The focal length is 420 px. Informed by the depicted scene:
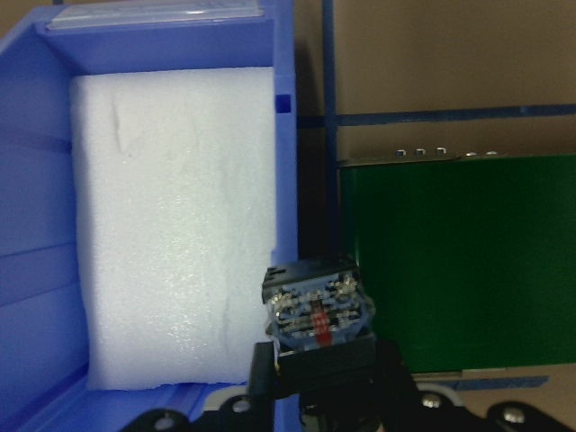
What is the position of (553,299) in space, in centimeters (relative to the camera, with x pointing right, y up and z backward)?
(17.9, -5.6, -28.4)

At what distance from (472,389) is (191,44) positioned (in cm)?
36.3

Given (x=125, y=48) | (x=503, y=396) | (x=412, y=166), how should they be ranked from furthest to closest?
(x=503, y=396) → (x=125, y=48) → (x=412, y=166)

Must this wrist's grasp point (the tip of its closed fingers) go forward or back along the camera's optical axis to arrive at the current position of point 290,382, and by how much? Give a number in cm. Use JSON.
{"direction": "back", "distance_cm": 2.4}

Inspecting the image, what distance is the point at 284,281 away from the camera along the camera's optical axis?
14.4 cm

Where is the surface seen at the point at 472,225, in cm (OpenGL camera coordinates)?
(12.4, -0.5, -28.5)

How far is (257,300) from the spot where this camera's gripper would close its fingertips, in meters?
0.174

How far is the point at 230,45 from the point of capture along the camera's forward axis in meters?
0.310

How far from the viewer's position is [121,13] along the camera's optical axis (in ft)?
0.973

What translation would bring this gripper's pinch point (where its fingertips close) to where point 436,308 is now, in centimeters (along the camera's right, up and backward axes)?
(8.7, -0.4, -12.5)

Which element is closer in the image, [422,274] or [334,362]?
[334,362]

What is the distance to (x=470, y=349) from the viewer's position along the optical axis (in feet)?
0.934

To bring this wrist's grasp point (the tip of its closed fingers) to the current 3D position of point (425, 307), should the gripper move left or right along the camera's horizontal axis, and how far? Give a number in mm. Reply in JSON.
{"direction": "right", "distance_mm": 80}

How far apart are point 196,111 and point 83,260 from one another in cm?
14.9

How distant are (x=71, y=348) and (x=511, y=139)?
40.0cm

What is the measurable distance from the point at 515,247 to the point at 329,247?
0.465 feet

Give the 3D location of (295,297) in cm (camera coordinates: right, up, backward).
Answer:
(0.2, -2.7, -14.0)

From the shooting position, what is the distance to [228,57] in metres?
0.320

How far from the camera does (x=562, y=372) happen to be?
0.364 m

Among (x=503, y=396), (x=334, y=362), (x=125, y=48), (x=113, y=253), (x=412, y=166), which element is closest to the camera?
(x=334, y=362)

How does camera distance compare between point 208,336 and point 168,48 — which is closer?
point 168,48

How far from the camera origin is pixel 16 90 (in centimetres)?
27.7

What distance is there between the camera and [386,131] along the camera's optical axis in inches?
14.09

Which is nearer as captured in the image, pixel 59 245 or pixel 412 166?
pixel 412 166

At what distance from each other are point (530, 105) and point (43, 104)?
1.282ft

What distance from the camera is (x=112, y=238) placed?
0.331 m

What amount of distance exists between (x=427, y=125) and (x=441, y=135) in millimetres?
14
